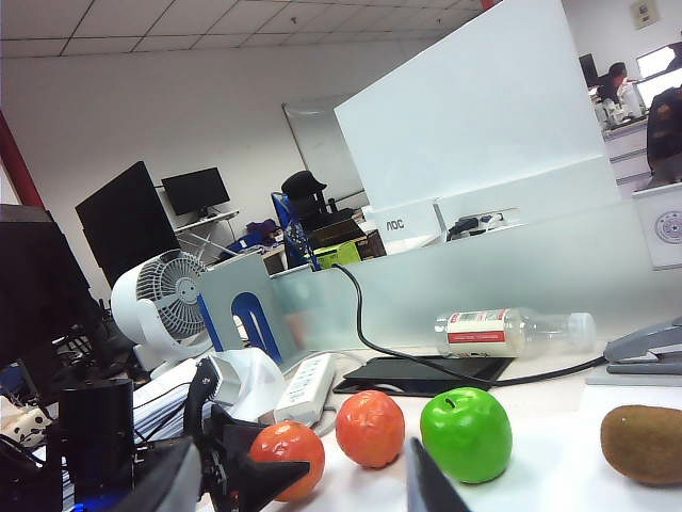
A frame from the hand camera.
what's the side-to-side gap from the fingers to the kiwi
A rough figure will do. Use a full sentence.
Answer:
The left/right displacement of the kiwi relative to the tool tip is 22 cm to the right.
